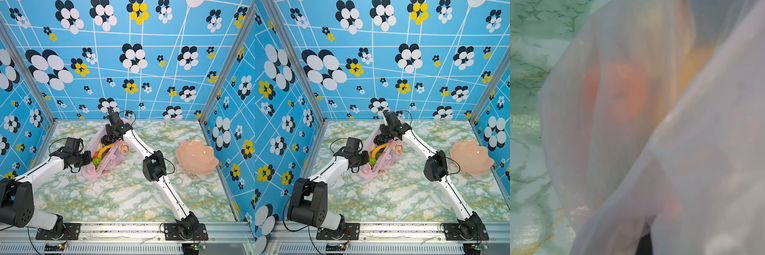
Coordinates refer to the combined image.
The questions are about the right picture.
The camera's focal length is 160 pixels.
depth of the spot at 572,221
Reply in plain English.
15.9 cm from the camera.
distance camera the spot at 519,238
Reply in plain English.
Roughly 15.0 cm.
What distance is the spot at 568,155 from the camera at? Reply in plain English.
It's about 15.6 cm away.
